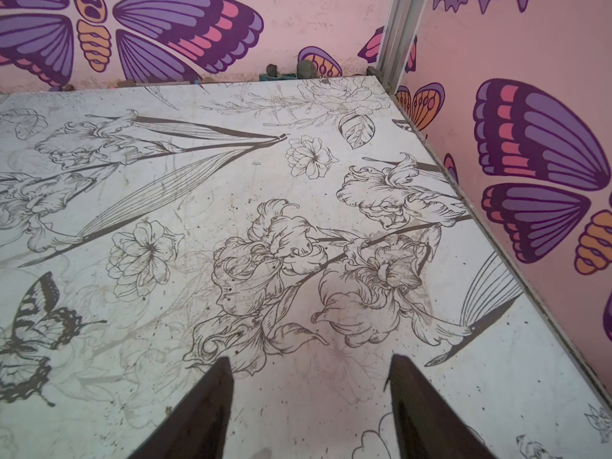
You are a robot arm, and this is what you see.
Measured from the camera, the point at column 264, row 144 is 0.29 meters away.
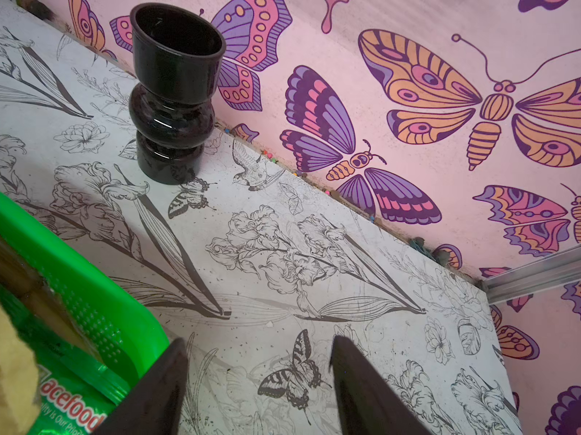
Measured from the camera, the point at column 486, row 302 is 0.53 meters away.
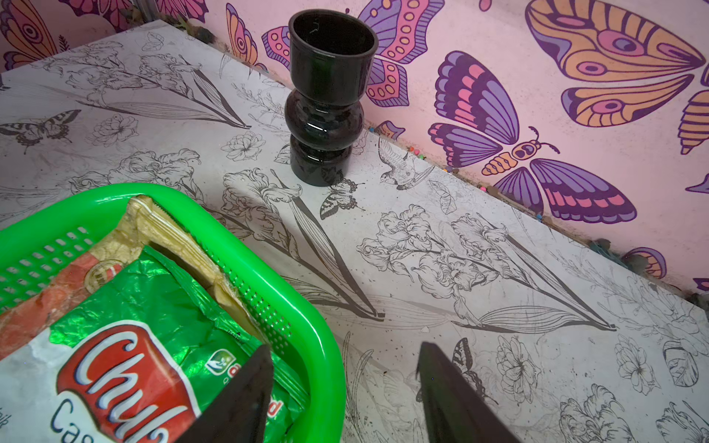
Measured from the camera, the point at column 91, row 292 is 0.19 meters away.
